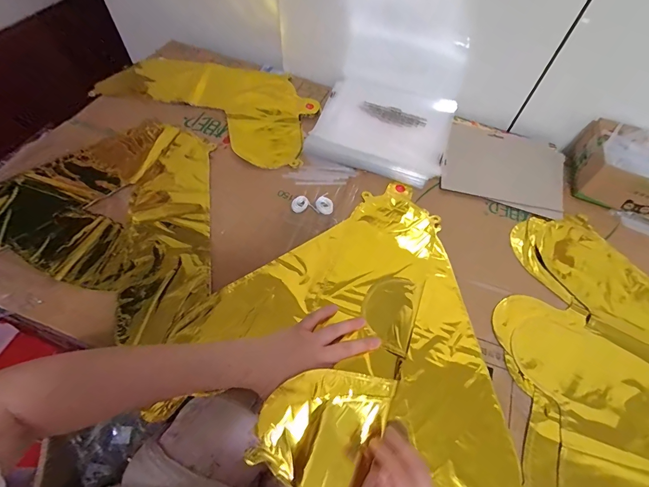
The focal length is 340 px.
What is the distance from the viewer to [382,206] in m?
0.511

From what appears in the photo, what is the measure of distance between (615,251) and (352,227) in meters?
0.392

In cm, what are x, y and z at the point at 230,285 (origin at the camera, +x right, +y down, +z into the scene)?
(-11.7, 5.3, 42.6)

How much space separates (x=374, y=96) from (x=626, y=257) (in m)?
0.485

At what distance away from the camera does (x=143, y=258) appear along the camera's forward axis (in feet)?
1.472

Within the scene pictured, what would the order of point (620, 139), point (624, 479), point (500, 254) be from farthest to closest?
point (620, 139), point (500, 254), point (624, 479)

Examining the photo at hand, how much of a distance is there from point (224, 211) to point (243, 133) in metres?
0.164

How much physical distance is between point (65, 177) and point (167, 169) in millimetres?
141

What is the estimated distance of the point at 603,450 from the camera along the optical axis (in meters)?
0.345

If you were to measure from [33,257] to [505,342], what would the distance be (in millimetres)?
608

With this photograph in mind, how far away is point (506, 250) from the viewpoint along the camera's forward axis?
1.592ft

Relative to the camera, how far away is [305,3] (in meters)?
0.612

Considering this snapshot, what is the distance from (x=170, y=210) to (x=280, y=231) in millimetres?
161

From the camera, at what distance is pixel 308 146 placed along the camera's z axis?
566mm

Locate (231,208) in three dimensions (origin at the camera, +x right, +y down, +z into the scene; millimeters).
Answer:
(-134, -51, 497)

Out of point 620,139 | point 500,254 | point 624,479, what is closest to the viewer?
point 624,479

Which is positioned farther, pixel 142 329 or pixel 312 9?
pixel 312 9

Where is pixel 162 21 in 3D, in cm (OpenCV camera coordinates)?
(-42.8, -58.9, 92.4)

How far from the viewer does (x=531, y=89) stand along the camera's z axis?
57.7 centimetres

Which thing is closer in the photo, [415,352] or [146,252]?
[415,352]

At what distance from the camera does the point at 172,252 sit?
452mm

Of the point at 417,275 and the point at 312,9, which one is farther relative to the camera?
the point at 312,9

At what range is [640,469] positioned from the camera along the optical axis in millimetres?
337
